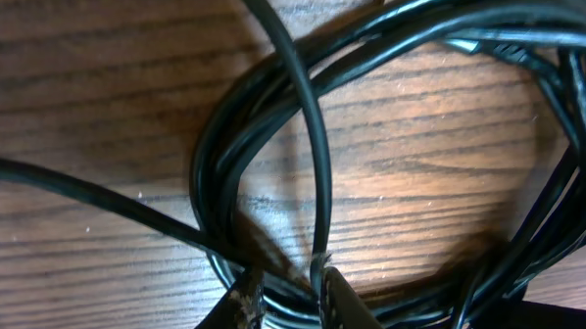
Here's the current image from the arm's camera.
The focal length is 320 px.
nearer item, point [7, 89] vs point [460, 211] - point [7, 89]
closer: point [9, 85] or point [413, 184] - point [9, 85]
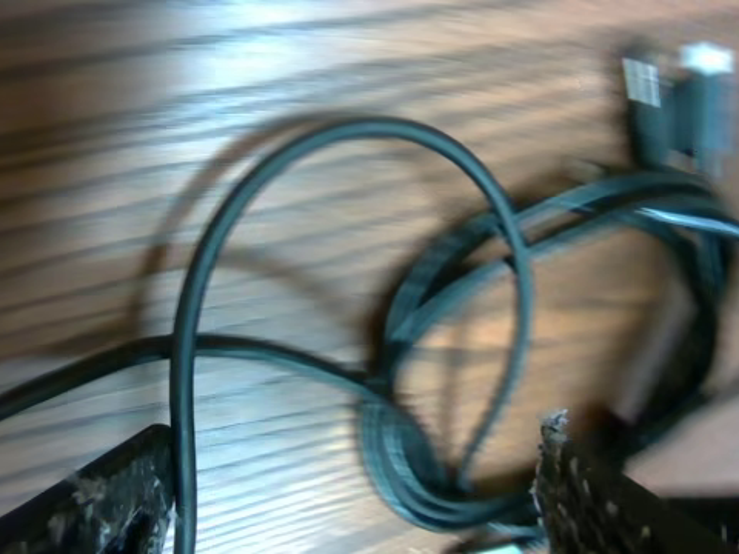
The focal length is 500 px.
nearer item, point [544, 408] vs point [676, 140] - point [676, 140]
closer: point [276, 39] or point [459, 193] - point [276, 39]
